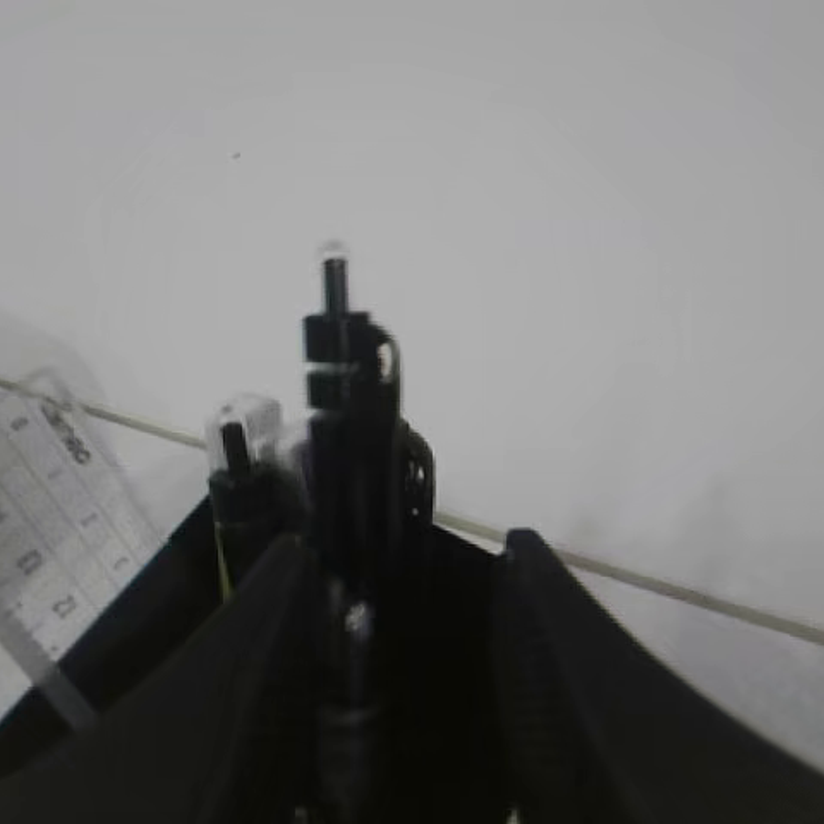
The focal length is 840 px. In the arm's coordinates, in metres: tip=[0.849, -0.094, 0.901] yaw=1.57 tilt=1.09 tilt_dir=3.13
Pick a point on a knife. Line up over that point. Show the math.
Knife: pixel (242, 443)
Spot straight below the gripper: (383, 780)
Gap right in the picture ≈ -0.027 m
Gap up in the picture ≈ 0.028 m
Picture right, in the arm's axes = (cos(yaw), sin(yaw)) = (cos(1.57), sin(1.57)) = (0.001, 1.000)
Picture up, in the arm's axes = (-sin(yaw), cos(yaw)) = (-1.000, 0.001)
Move = gap right × picture right + gap up × picture up = -0.027 × (0.001, 1.000) + 0.028 × (-1.000, 0.001) = (-0.028, -0.027) m
Goal = tip + move = (0.849, -0.094) + (-0.028, -0.027) = (0.821, -0.121) m
Distance to move = √((-0.028)² + (-0.027)²) = 0.039 m
Lined up already (within 0.02 m)? 0.039 ≥ 0.02, so no
